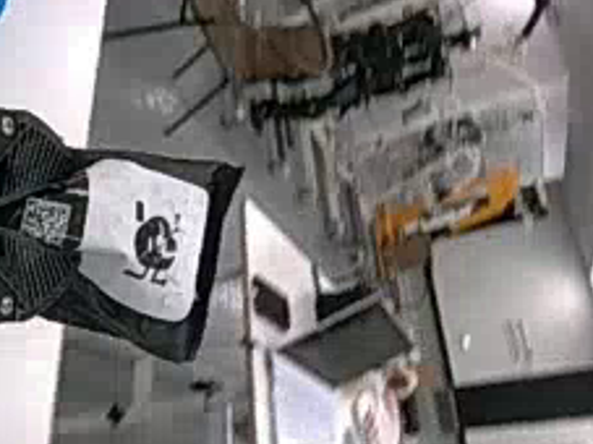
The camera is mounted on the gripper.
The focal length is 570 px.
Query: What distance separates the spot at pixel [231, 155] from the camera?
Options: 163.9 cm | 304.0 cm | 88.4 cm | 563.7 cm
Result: 304.0 cm
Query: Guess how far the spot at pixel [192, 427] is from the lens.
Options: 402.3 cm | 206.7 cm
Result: 206.7 cm
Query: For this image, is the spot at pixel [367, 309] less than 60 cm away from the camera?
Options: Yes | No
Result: No
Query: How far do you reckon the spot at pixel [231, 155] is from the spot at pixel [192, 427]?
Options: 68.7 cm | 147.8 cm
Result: 147.8 cm
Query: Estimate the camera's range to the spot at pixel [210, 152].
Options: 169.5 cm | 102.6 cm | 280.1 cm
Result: 280.1 cm
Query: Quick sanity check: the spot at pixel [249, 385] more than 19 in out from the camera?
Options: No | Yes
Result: Yes
